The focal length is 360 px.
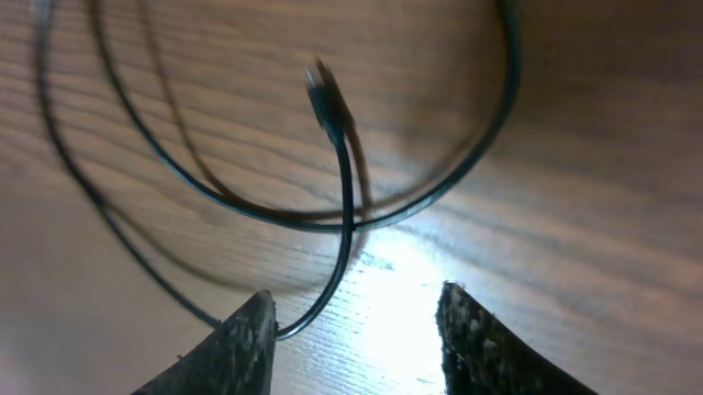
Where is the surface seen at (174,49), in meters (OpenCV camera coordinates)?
(-0.087, -0.073, 0.177)

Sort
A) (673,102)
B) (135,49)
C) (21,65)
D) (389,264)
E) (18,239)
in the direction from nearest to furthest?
(673,102) < (389,264) < (135,49) < (21,65) < (18,239)

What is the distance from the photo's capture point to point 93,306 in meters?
0.247

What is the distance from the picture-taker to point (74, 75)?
0.203 m

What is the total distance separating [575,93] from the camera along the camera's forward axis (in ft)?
0.409

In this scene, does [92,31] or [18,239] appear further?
[18,239]

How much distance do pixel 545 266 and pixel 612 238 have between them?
0.025m

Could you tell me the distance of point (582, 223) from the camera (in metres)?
0.133

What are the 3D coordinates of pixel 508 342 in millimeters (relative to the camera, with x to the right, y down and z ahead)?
(29, 27, 64)

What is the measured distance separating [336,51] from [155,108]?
106mm

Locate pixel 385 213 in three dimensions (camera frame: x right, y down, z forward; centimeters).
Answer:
(1.6, 0.8, 15.9)

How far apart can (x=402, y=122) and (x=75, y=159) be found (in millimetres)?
205

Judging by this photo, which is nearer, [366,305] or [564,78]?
[564,78]

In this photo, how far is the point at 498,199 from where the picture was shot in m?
0.141

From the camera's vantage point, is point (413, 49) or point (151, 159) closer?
point (413, 49)

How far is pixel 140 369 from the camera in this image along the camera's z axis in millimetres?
245

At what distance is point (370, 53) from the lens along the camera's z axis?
0.145 m

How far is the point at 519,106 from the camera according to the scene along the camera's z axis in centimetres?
13.1

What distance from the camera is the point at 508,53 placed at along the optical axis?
129 millimetres

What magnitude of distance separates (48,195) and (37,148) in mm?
31

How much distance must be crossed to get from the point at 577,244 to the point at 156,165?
0.679ft

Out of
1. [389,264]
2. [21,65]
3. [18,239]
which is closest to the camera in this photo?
[389,264]

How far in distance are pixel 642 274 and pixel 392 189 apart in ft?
0.321
